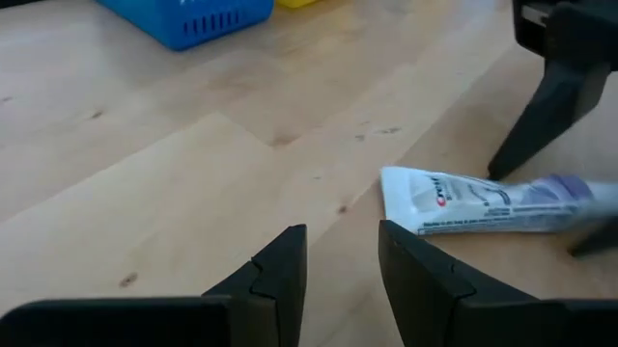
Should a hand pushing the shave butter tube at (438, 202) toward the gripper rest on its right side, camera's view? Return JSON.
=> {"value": "yes"}
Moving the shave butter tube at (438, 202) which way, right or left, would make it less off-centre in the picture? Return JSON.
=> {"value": "left"}
